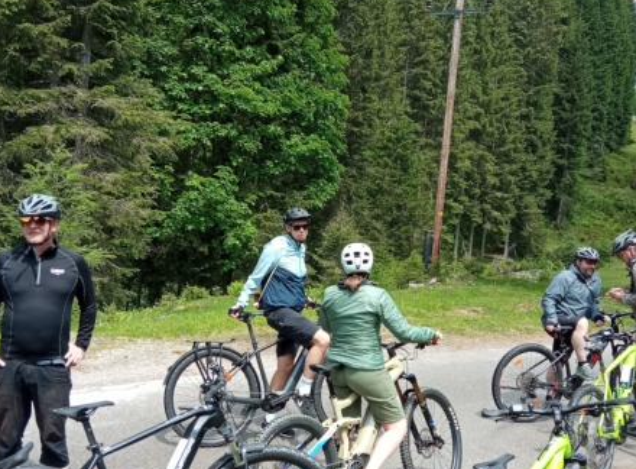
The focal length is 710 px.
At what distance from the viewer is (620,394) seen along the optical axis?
712 cm

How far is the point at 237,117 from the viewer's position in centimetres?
2258

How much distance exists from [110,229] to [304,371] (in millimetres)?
11624

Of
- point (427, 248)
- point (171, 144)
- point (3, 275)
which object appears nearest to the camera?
point (3, 275)

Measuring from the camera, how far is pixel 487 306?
15.9 meters

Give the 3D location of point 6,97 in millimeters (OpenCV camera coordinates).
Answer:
(-6794, -2984, 15189)

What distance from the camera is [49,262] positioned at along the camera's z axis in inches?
182

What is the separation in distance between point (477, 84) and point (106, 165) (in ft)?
140

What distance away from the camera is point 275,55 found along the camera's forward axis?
2413 centimetres

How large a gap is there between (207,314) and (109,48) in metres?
8.19

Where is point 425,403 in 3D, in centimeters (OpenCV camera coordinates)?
(89, 140, 589)

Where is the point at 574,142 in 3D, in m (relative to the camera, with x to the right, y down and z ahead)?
(24.22, -8.63, 69.67)

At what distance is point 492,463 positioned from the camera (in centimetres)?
374

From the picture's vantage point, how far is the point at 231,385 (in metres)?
7.01

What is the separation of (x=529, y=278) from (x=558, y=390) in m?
20.2

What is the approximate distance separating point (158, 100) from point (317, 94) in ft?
19.8

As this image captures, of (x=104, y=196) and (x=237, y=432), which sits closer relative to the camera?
(x=237, y=432)

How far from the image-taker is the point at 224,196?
69.6ft

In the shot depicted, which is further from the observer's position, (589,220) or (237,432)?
(589,220)

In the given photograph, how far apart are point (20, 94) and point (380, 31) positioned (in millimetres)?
29159

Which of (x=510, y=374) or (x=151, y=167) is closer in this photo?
(x=510, y=374)

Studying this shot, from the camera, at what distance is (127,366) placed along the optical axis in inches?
364

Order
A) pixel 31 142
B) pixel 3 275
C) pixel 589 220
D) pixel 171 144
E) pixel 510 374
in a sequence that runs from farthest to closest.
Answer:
1. pixel 589 220
2. pixel 171 144
3. pixel 31 142
4. pixel 510 374
5. pixel 3 275
